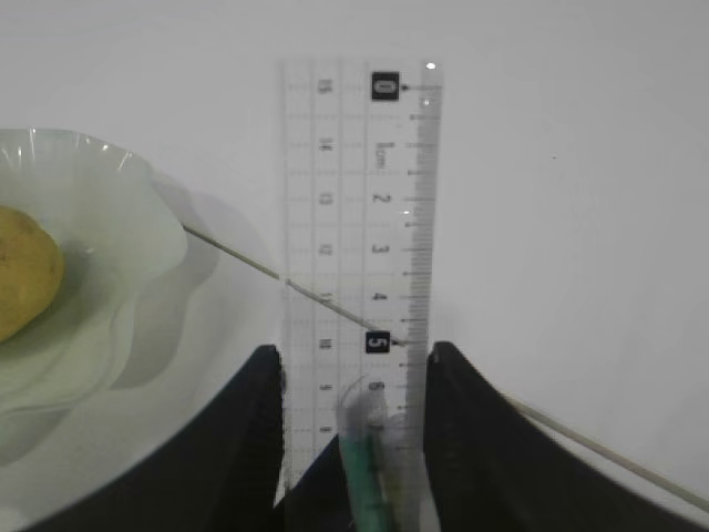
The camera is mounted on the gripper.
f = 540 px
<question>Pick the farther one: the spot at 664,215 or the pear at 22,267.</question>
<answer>The spot at 664,215, it's more distant.</answer>
